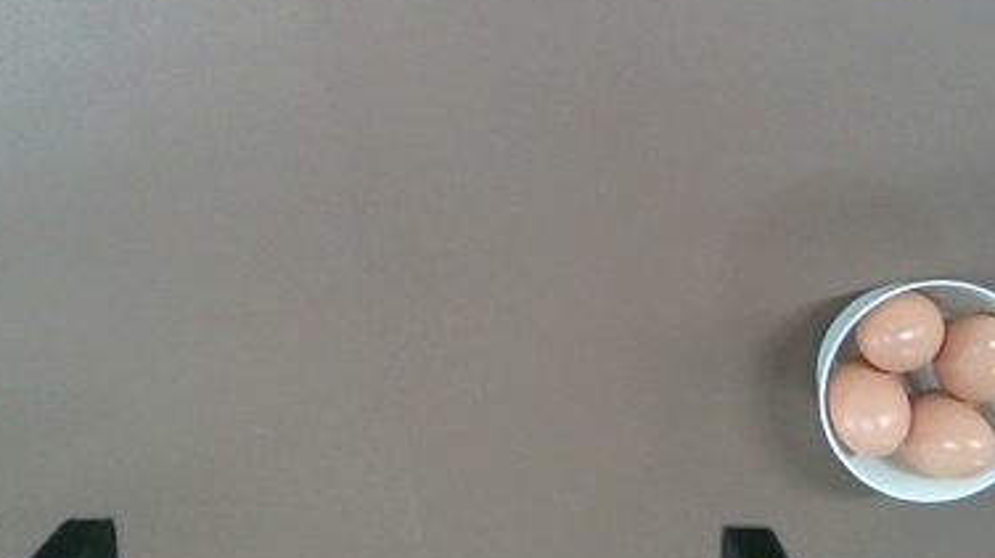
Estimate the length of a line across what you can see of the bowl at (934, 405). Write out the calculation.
Real size ≈ 11.3 cm
Edge pixels: (934, 281), (934, 501)
Size in the image = 501 − 281 = 220 px
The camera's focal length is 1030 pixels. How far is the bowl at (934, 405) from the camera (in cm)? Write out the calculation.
Distance from the camera = focal length × real size / size in the image = 1030 × 11.3 / 220 = 52.9 cm
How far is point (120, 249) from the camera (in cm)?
56.8
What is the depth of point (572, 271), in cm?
56.4
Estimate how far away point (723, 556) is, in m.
0.148
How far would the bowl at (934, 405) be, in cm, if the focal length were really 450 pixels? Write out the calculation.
Distance from the camera = focal length × real size / size in the image = 450 × 11.3 / 220 = 23.1 cm
